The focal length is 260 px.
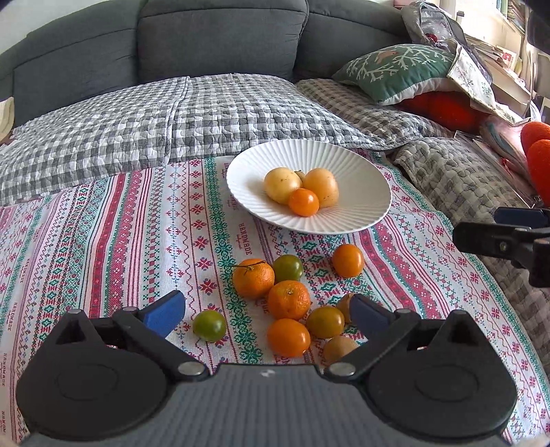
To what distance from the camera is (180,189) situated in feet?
1.13

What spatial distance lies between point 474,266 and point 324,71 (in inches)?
31.94

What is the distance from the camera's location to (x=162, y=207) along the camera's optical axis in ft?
1.02

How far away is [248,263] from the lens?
23.4 cm

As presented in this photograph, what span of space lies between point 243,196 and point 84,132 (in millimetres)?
363

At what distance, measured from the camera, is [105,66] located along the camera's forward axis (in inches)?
24.15

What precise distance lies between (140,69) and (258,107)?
1.956 ft

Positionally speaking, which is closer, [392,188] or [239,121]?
[392,188]

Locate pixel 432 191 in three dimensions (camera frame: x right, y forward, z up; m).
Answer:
(0.284, 0.371, 0.076)

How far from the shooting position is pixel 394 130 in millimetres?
432

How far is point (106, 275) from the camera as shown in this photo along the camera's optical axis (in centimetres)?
23.4

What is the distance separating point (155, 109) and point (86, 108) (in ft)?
1.14

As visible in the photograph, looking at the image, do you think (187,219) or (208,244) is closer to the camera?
(208,244)

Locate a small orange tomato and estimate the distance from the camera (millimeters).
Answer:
[303,202], 281 millimeters

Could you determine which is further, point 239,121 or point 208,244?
point 239,121

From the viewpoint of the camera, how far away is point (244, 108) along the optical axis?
0.44 metres

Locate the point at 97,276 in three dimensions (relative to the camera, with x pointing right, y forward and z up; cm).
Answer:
(-18.6, 23.4, -4.5)

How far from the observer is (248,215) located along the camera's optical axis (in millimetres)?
304
